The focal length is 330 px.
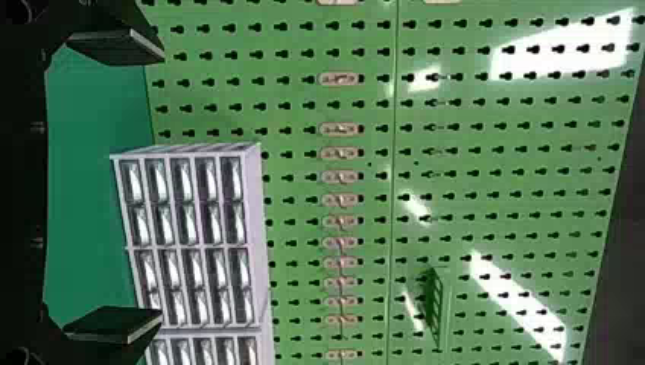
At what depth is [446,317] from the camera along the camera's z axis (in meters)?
0.704

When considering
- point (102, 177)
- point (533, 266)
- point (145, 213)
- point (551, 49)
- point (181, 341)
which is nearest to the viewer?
point (102, 177)

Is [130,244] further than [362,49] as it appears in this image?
No

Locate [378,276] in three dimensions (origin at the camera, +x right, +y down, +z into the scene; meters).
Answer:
(0.129, 0.210, 0.754)

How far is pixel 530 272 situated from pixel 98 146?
92.1cm

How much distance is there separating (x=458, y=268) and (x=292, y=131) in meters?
0.488

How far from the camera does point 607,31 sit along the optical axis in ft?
2.091

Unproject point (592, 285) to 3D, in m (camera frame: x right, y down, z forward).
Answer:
(0.640, 0.238, 0.769)

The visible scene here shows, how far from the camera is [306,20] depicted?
2.045 ft

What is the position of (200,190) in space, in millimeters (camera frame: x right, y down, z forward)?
(-204, 10, 549)

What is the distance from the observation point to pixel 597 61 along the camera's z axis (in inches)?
25.60

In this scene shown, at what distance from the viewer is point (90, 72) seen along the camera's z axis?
1.608ft

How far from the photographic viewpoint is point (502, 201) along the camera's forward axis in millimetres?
718

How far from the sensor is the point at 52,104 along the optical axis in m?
0.421

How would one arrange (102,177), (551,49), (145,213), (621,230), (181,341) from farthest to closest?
(621,230) → (551,49) → (181,341) → (145,213) → (102,177)

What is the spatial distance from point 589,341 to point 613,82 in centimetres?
69.5

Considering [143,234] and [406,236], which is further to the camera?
[406,236]

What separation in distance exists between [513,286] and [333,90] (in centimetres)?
61.5

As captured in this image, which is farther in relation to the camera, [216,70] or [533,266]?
[533,266]

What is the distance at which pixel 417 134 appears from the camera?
2.231ft

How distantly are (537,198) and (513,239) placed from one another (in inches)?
4.13

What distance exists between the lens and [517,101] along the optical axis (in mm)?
666

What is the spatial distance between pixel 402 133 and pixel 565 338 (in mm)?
664
